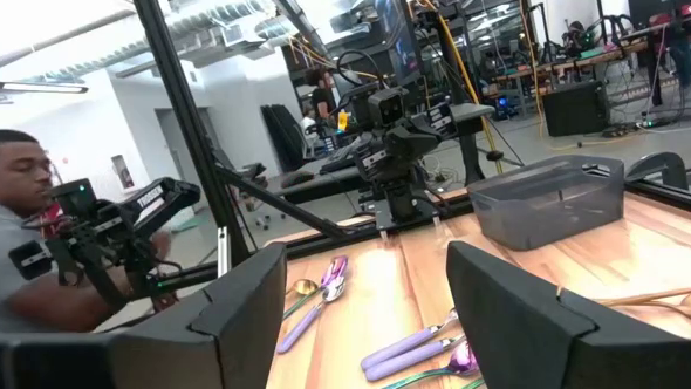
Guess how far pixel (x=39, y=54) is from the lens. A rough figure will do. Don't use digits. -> Four hundred seven centimetres.
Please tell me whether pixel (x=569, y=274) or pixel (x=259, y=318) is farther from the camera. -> Pixel (x=569, y=274).
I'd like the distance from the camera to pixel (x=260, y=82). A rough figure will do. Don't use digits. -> Five hundred fifteen centimetres.
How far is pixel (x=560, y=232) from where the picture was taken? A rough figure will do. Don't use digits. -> Fifty-four centimetres.
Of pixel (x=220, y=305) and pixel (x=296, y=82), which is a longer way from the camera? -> Pixel (x=296, y=82).
